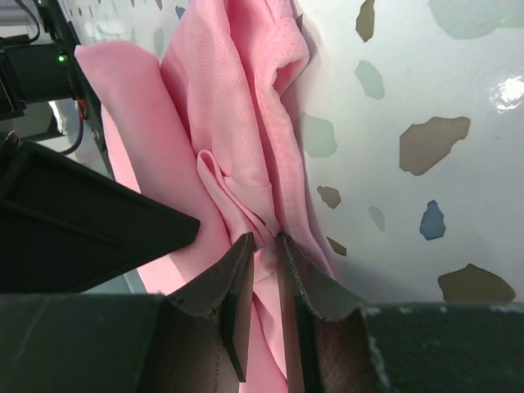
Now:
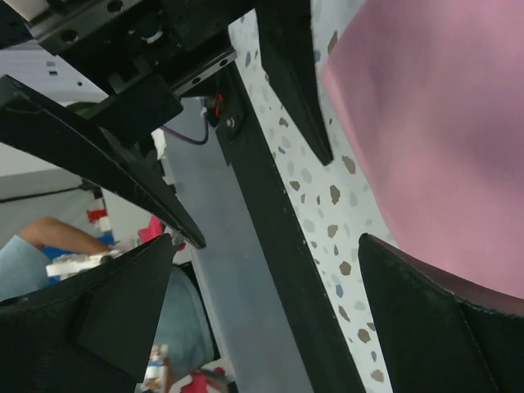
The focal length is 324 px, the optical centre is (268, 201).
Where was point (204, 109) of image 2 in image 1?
[77, 106]
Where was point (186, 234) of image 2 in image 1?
moved
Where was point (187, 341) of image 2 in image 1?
hidden
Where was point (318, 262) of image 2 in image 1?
hidden
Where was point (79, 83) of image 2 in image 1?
out of view
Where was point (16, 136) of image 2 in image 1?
moved
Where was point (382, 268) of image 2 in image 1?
on the gripper
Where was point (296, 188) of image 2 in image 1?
hidden
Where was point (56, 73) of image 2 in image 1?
out of view
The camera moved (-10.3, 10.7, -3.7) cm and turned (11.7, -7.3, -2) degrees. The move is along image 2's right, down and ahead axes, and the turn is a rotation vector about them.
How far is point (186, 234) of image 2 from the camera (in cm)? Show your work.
In image 1: it moved, so can't triangulate
Estimated depth ~ 17.8 cm
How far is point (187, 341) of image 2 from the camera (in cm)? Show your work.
In image 1: hidden, so can't triangulate
Estimated depth ~ 98.3 cm
